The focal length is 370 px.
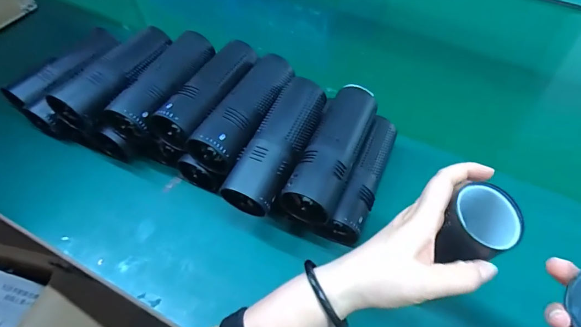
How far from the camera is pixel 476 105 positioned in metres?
2.234

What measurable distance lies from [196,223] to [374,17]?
2.172 metres

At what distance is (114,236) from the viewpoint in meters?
0.458

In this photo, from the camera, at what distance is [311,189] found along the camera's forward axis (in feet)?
1.210

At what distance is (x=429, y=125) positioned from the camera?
2444 mm

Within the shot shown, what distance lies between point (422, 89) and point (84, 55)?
215.0 centimetres

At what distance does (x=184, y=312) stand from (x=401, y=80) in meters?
2.364

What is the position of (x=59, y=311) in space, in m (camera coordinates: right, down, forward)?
(-0.441, 0.285, 0.779)

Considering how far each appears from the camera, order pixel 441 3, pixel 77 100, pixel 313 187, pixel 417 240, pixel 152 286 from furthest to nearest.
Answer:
pixel 441 3
pixel 77 100
pixel 152 286
pixel 313 187
pixel 417 240

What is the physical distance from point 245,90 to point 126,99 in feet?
0.452

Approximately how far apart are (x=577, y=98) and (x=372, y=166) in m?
1.903

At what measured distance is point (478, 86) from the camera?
2.171 metres

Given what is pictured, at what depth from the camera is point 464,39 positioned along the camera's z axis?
2.148m

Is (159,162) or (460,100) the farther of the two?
(460,100)

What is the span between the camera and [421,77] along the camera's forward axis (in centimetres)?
228.8

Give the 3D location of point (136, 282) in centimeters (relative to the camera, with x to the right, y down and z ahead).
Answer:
(-16.3, 12.8, 42.4)

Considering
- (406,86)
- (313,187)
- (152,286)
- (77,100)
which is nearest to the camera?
(313,187)

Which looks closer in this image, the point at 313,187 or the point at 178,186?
the point at 313,187

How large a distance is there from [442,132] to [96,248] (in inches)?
92.27

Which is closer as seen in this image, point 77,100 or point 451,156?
point 77,100

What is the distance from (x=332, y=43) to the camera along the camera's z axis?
237.0 centimetres

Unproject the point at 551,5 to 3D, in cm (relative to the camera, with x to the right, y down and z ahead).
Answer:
(129.8, -78.8, 170.9)

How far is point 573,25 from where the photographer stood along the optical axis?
5.432ft
